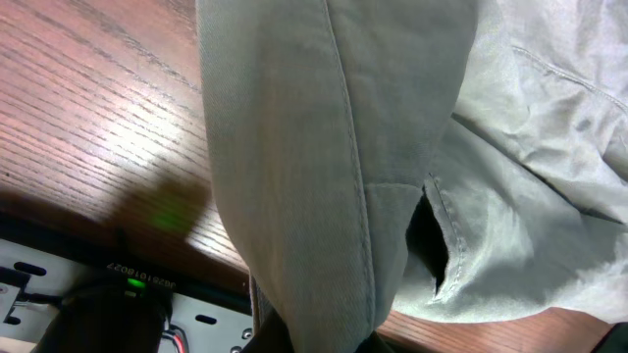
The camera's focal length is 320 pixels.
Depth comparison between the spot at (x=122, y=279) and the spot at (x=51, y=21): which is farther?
the spot at (x=122, y=279)

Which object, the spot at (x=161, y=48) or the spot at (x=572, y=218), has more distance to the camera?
the spot at (x=572, y=218)

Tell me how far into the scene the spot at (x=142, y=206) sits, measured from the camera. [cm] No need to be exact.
22 centimeters

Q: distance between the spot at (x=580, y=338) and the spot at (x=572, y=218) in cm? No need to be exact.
24 centimeters

